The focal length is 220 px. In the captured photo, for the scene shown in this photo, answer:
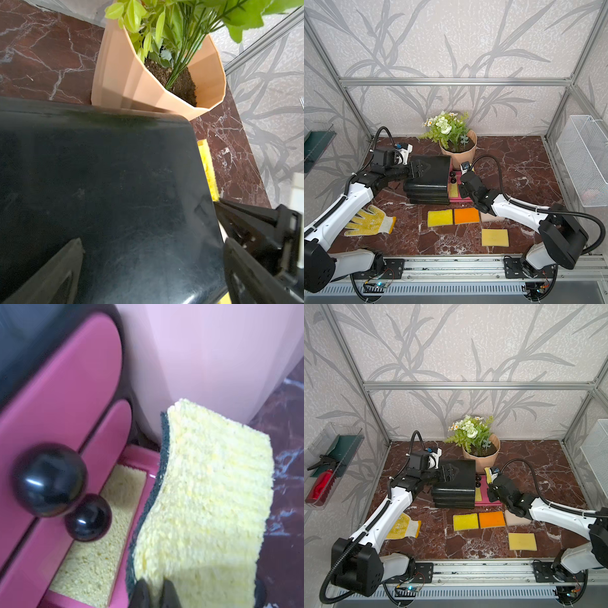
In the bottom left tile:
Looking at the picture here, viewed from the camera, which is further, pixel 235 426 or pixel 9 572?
pixel 235 426

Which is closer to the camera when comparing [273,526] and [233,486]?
[233,486]

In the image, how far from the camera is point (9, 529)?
0.319 feet

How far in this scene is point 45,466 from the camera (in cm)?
8.6

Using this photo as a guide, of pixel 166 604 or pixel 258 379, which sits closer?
pixel 166 604

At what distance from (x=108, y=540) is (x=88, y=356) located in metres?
0.146

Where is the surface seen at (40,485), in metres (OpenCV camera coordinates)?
(-0.043, 0.011, 0.085)

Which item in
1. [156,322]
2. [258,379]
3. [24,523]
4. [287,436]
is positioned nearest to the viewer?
[24,523]

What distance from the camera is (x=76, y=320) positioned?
0.331 feet

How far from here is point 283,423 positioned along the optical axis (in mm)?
293

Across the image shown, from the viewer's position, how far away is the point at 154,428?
0.778 feet

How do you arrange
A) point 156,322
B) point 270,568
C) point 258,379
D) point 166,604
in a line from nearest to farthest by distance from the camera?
point 166,604
point 156,322
point 258,379
point 270,568

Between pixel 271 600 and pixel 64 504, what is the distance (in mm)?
210

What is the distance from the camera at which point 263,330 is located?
0.124 m

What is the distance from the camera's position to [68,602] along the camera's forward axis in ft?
0.624

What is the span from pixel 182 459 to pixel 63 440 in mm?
62

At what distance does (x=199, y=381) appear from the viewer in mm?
158

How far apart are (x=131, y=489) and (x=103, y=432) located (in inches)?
3.36

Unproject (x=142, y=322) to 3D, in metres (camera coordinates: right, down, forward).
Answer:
(-0.006, -0.074, 0.134)

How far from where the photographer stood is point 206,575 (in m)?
0.097

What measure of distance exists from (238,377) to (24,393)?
5.18 inches

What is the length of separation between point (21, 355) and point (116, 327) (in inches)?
2.50

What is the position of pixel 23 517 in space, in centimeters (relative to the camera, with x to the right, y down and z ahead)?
(-6.0, 2.7, 10.3)
